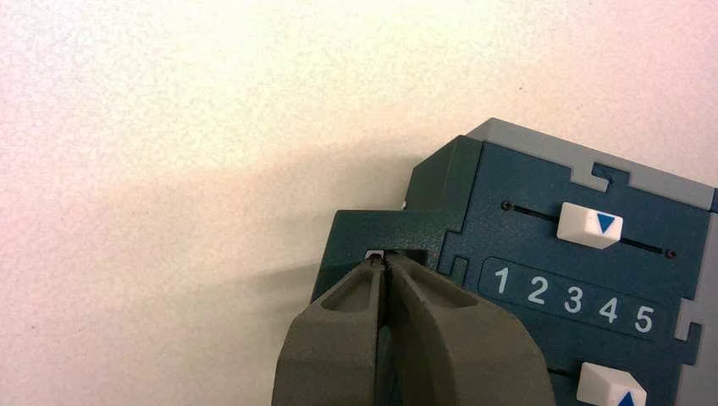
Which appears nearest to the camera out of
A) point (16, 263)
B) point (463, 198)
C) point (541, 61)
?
point (463, 198)

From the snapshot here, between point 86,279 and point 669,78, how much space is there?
391 mm

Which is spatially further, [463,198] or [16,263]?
[16,263]

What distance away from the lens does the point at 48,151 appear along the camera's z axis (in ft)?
0.679

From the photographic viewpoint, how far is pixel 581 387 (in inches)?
5.29

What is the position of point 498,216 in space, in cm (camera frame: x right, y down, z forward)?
(5.4, 0.4, 14.1)

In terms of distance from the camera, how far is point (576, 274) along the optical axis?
0.142 m

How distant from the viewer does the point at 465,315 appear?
0.274 feet

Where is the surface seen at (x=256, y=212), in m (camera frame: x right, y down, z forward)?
(-0.060, 0.004, 0.216)

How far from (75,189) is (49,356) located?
0.305ft

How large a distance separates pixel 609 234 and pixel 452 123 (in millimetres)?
124

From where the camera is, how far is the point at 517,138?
144 mm

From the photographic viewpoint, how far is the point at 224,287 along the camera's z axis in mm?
211

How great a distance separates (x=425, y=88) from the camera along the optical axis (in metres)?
0.232

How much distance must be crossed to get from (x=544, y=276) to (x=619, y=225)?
3.1cm

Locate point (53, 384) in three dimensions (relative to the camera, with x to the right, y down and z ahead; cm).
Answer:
(-16.7, 9.8, 19.9)

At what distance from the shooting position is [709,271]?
0.148 m

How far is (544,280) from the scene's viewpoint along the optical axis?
141 mm

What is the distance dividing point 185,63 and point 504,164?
19.0 cm

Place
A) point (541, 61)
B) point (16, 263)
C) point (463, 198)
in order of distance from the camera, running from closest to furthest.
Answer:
point (463, 198) → point (16, 263) → point (541, 61)

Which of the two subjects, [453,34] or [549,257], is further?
[453,34]

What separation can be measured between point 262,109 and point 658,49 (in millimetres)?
271

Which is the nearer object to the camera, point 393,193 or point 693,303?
point 693,303
